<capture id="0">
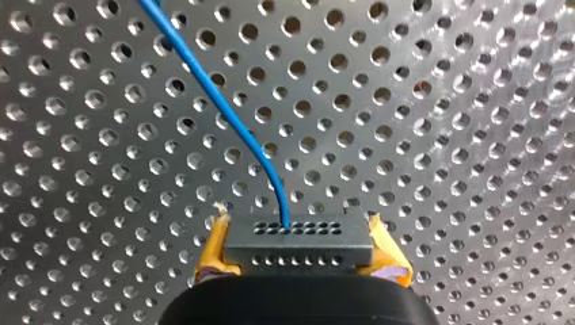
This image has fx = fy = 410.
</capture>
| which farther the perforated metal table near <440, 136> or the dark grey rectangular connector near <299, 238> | the perforated metal table |
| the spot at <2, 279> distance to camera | 9.7 inches |
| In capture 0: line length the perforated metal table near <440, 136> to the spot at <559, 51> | 2.7 inches |
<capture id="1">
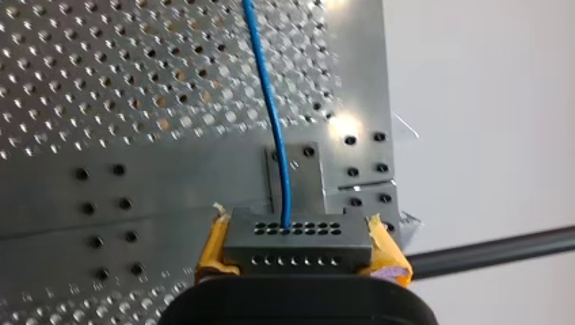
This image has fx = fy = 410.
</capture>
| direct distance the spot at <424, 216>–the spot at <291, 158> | 7.0 inches |
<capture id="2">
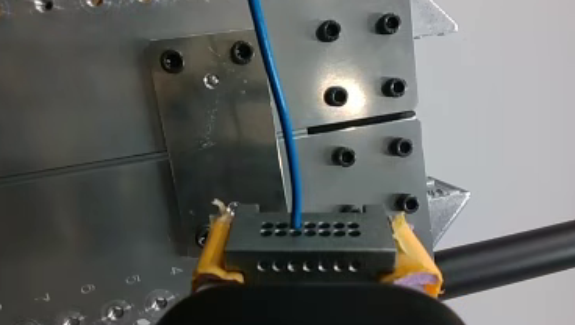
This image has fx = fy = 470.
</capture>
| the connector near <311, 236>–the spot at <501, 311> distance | 9.1 inches |
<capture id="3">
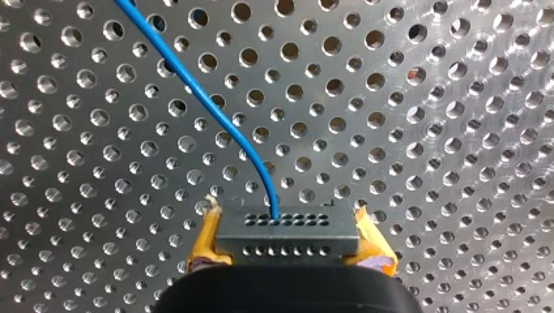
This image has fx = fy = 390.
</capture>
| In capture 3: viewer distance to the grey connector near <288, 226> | 4.6 inches |
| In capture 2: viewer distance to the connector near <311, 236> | 4.5 inches |
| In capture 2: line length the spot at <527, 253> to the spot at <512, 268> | 0.6 inches |
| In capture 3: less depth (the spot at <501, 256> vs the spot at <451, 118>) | the spot at <451, 118> |
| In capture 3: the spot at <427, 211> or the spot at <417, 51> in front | the spot at <417, 51> |
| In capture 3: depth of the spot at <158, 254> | 9.5 inches |
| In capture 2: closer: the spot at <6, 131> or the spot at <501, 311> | the spot at <6, 131> |
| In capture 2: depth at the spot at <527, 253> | 11.5 inches |
